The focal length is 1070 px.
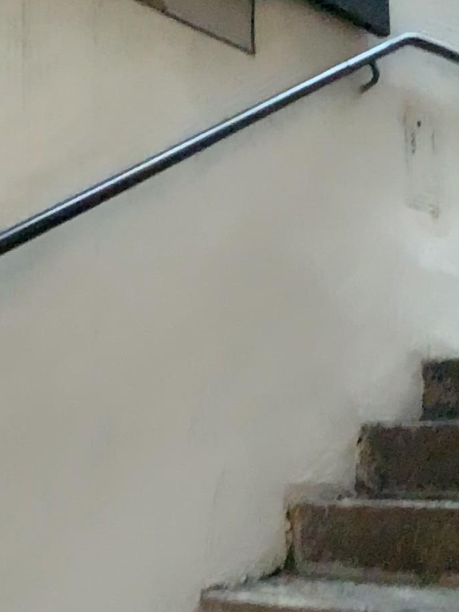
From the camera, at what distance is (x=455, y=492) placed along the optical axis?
7.38ft

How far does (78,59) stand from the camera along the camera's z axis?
2059 mm

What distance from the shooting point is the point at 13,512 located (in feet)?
5.81

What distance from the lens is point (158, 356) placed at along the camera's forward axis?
6.94 ft

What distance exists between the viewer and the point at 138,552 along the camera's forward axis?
199 centimetres

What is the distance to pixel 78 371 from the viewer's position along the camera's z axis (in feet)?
6.36

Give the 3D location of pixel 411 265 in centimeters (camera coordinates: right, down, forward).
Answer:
(49, -11, 294)

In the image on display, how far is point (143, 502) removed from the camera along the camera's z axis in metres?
2.02

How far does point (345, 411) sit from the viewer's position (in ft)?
8.48

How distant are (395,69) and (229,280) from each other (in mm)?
1018

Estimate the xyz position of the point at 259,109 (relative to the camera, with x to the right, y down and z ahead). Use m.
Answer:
(0.07, -0.45, 2.49)

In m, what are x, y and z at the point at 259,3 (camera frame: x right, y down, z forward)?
(0.07, -0.71, 2.55)

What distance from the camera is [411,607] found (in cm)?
185
